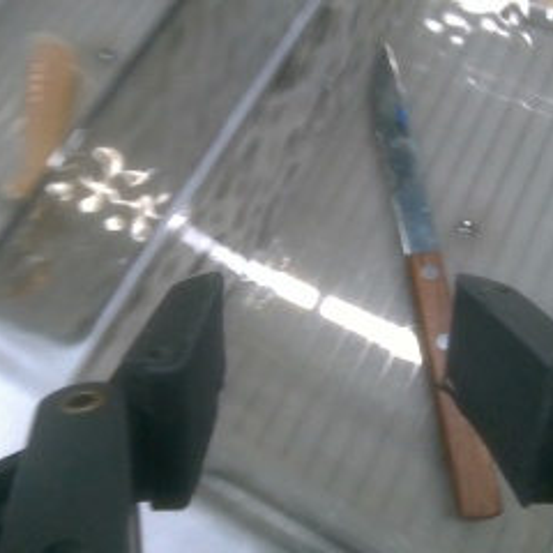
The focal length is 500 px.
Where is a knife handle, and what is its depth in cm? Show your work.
Location: (466, 455)
Endpoints: (421, 254), (482, 517)
Size in pixels = sqrt((482 - 421)^2 + (517 - 254)^2) = 270 px
True size: about 9.8 cm
Distance = focal length * true size / size in pixels = 500 * 9.8 / 270 = 18.1 cm
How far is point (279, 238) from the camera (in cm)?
21.6
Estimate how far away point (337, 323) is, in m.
0.204
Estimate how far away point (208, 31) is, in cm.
18.5
